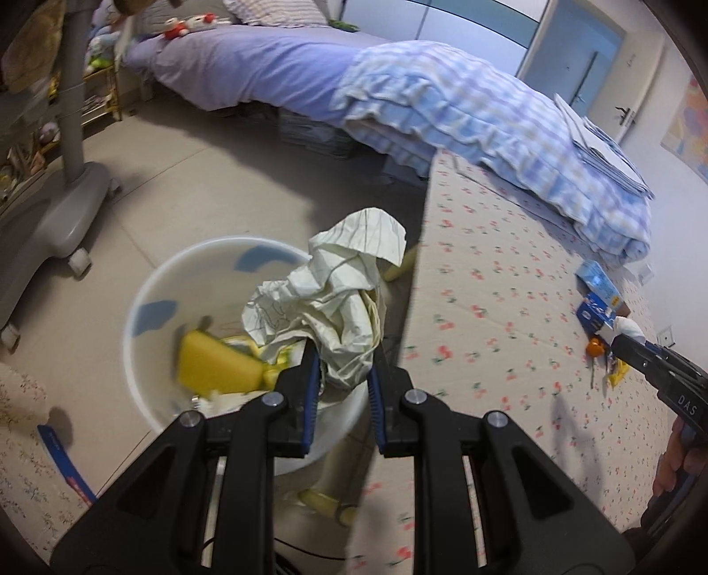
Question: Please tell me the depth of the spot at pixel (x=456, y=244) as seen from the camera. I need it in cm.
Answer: 27.6 cm

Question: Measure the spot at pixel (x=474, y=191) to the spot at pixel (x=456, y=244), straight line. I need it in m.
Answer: 0.141 m

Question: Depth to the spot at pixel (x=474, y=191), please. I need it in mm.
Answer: 357 mm

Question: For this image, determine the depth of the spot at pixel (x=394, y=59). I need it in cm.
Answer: 38.2 cm

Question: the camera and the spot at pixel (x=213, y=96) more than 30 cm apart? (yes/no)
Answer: yes

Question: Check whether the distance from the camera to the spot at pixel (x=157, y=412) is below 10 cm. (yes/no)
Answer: no

